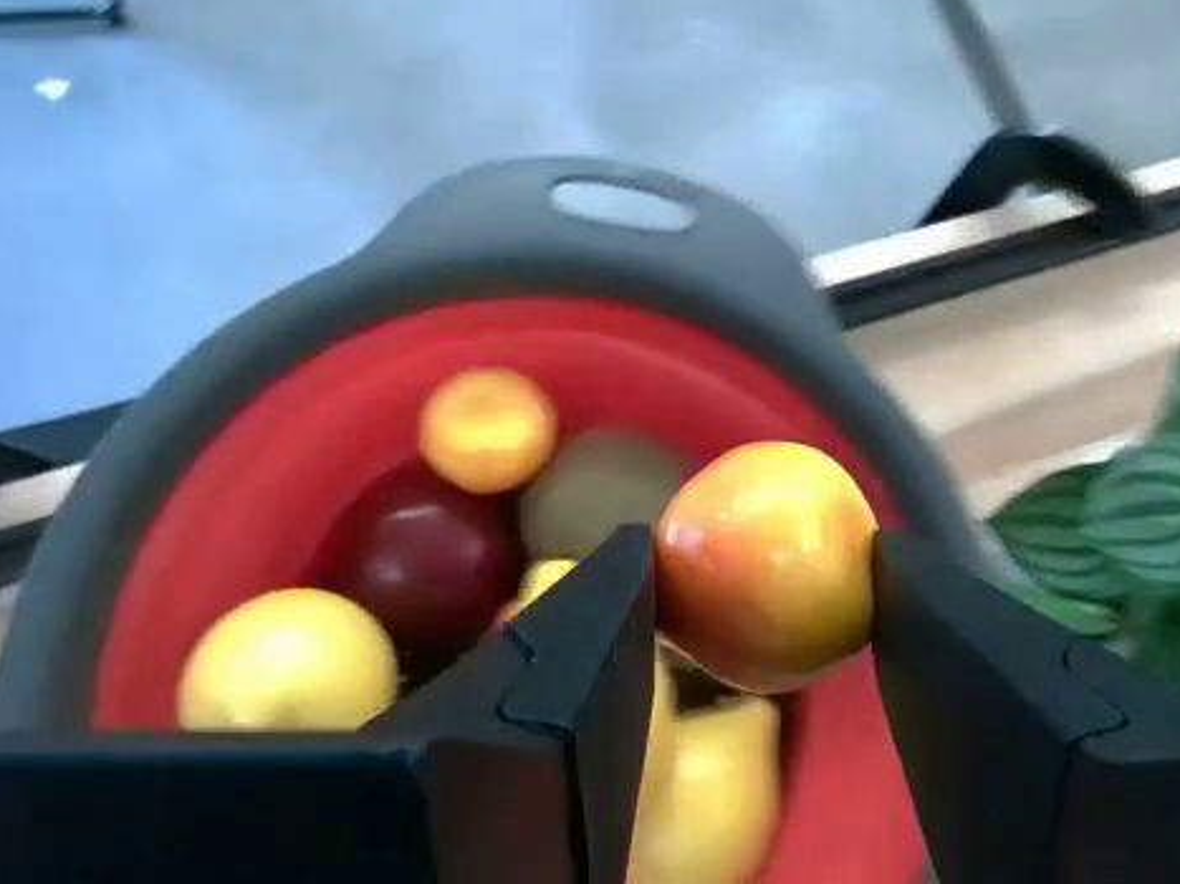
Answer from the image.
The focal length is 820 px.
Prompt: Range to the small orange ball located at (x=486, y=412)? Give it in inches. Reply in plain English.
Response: The distance between the lens and the small orange ball located at (x=486, y=412) is 7.7 inches.

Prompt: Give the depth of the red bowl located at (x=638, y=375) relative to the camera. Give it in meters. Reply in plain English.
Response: The red bowl located at (x=638, y=375) sits 0.211 meters from the camera.

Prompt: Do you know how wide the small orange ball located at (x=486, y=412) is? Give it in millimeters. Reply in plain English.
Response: For the small orange ball located at (x=486, y=412), the width is 32 millimeters.

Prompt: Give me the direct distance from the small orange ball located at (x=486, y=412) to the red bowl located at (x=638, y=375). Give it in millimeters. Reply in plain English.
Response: As the crow flies, the small orange ball located at (x=486, y=412) to the red bowl located at (x=638, y=375) is 40 millimeters.

